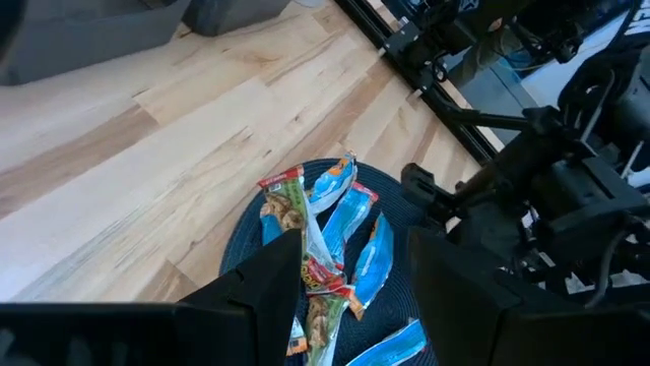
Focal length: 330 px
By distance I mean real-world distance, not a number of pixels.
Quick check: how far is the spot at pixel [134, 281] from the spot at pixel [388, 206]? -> 0.310 metres.
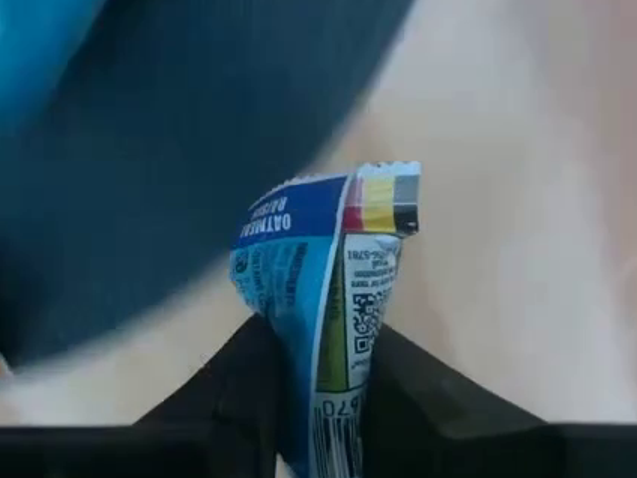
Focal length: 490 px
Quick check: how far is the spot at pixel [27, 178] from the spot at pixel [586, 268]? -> 0.159 metres.
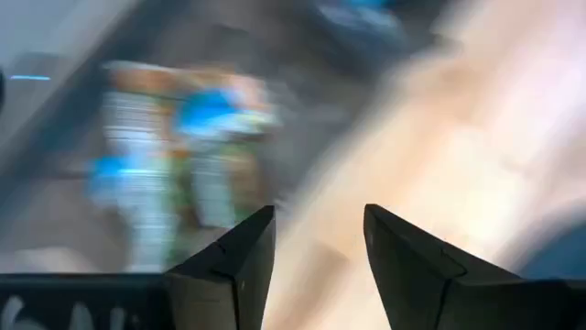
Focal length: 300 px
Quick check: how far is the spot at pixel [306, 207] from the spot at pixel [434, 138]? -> 0.121 metres.
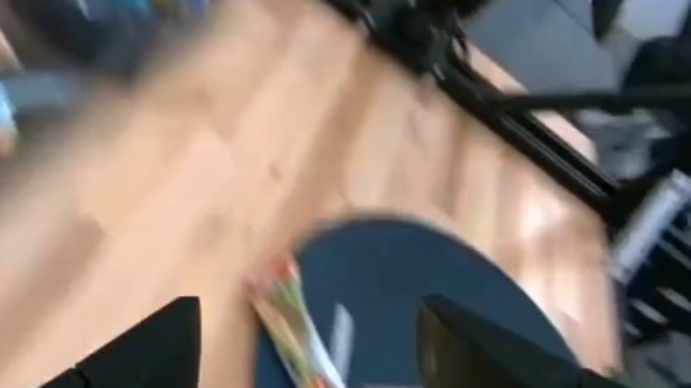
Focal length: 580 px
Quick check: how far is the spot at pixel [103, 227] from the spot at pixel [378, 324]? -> 0.229 metres.
